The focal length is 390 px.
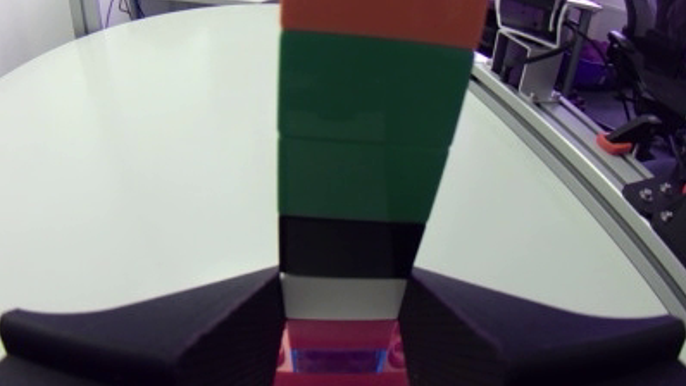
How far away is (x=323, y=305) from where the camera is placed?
0.322 ft

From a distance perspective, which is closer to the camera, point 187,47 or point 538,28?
point 538,28

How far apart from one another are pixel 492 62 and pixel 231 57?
37.5 cm

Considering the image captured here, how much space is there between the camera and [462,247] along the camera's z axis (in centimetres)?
28.2

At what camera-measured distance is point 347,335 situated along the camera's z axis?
0.361 ft

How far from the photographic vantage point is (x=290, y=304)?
0.321 feet

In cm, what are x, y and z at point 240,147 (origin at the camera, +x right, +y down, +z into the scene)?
(-9.9, -4.3, 36.7)

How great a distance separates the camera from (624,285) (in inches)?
9.82

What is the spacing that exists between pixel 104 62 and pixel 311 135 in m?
0.65

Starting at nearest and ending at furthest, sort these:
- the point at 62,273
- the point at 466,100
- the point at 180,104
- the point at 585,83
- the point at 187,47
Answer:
the point at 62,273 < the point at 180,104 < the point at 466,100 < the point at 187,47 < the point at 585,83

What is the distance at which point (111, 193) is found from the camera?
0.30 m

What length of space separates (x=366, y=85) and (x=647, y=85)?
1.79 metres

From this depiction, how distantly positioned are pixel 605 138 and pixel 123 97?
1.876ft

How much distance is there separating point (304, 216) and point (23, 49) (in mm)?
1077

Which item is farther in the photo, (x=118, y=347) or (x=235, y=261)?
(x=235, y=261)

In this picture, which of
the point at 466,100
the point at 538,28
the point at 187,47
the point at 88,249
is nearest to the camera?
the point at 88,249

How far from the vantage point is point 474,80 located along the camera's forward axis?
48.6 cm

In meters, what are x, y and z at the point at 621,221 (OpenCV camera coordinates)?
(0.245, 0.029, 0.281)

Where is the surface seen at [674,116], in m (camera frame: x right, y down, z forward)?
(1.391, -0.293, 1.176)

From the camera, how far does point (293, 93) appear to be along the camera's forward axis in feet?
0.21

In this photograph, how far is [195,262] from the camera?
0.846ft

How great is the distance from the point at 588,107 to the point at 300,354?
2526mm
